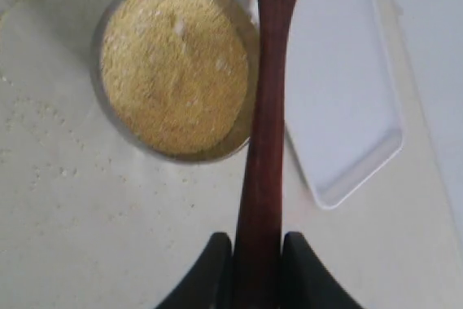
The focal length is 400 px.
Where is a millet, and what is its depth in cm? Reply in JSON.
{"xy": [174, 65], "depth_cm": 30.4}
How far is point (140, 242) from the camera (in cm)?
33.4
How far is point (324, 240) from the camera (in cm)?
47.9
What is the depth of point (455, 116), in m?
0.563
